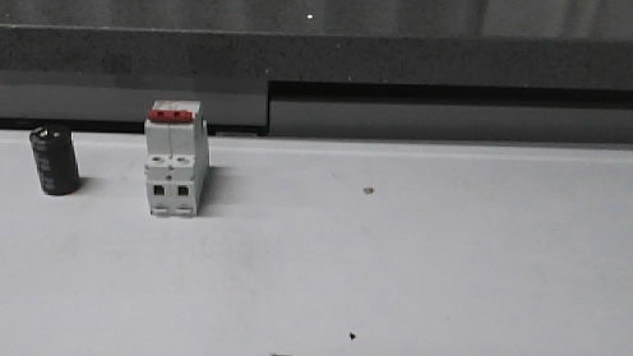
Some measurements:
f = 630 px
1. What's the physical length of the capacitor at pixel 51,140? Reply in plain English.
The longest side of the capacitor at pixel 51,140 is approximately 5.3 cm.
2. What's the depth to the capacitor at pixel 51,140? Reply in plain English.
By my estimate, the capacitor at pixel 51,140 is 46.8 cm from the camera.
